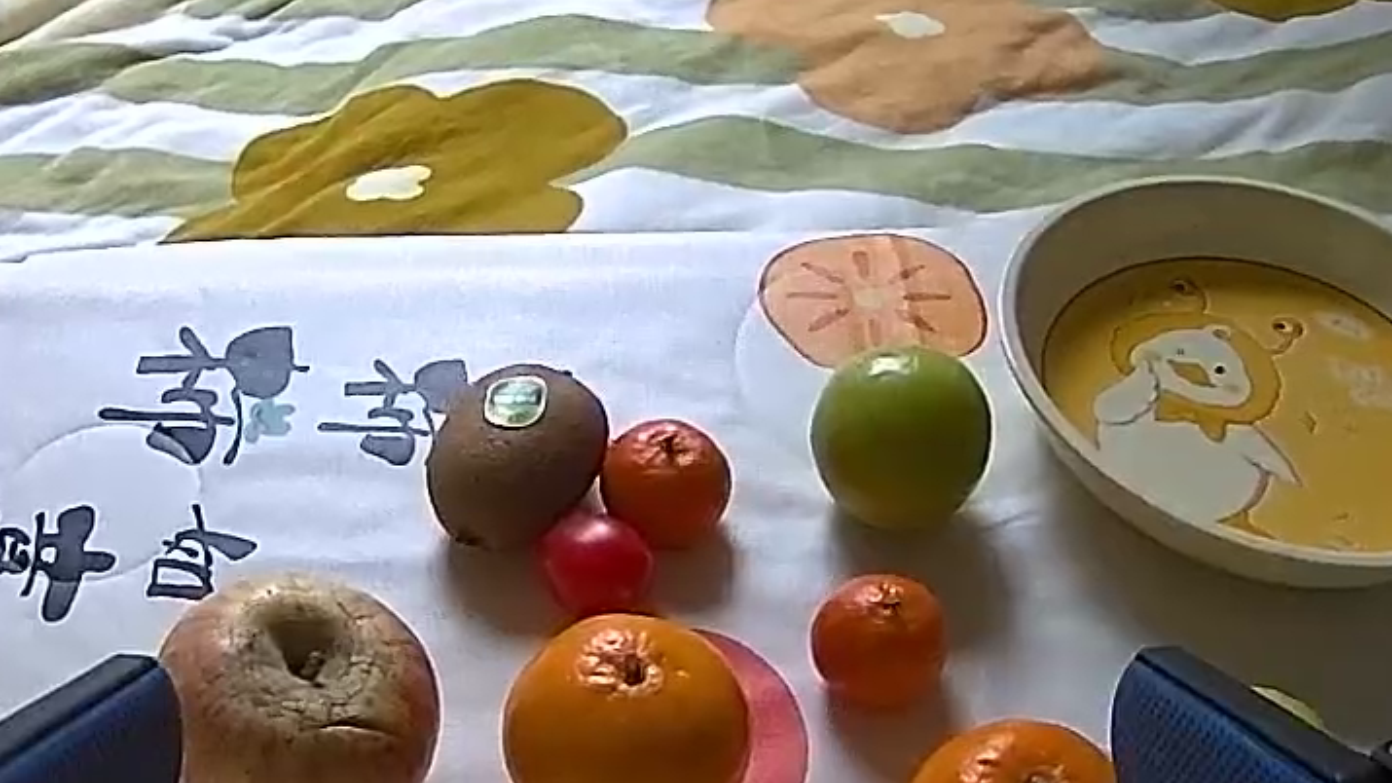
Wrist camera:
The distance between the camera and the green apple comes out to 41cm.
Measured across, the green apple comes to 5cm.
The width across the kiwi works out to 5cm.
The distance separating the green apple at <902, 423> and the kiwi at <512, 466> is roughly 11cm.
